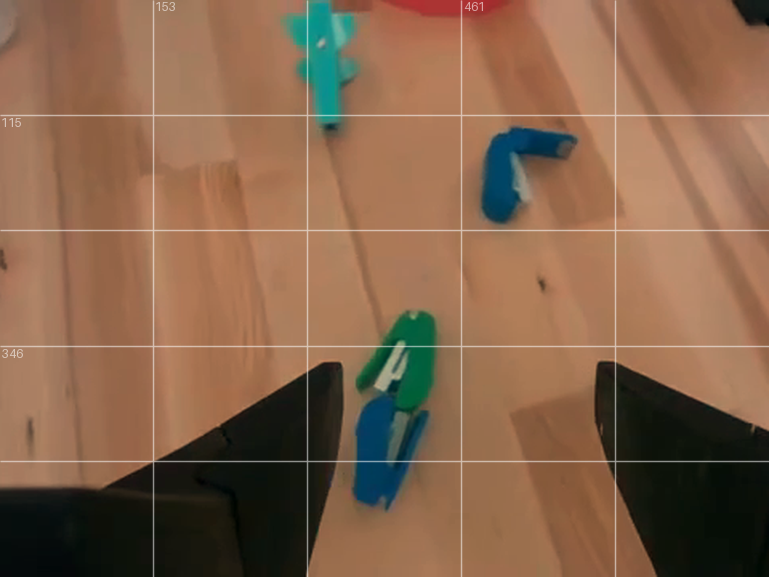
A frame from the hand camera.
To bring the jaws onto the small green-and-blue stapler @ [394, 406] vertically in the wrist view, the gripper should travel 5.1 centimeters down.
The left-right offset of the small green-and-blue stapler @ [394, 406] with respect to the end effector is 2.2 centimeters left.
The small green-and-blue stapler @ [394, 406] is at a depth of 19.5 centimeters.
